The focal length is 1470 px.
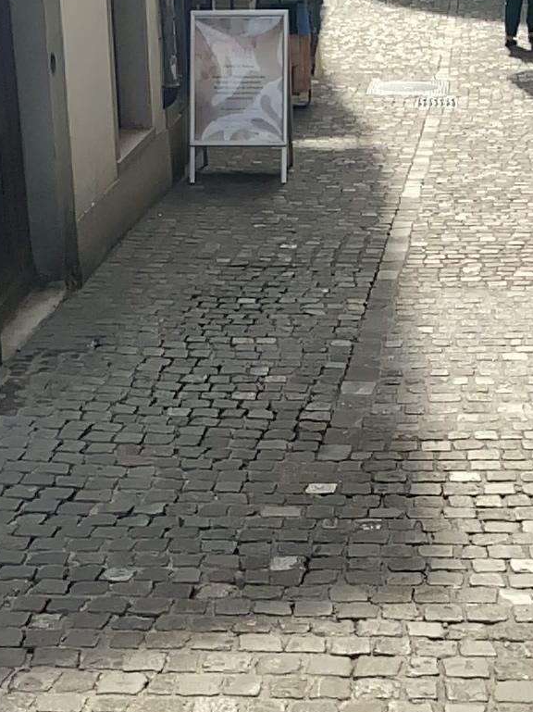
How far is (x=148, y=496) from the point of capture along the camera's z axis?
4.39m

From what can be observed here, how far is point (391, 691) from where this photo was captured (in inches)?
126

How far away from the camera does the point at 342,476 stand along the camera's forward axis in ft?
14.8

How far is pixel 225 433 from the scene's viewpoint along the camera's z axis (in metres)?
4.89

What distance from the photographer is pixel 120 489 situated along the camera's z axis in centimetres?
445
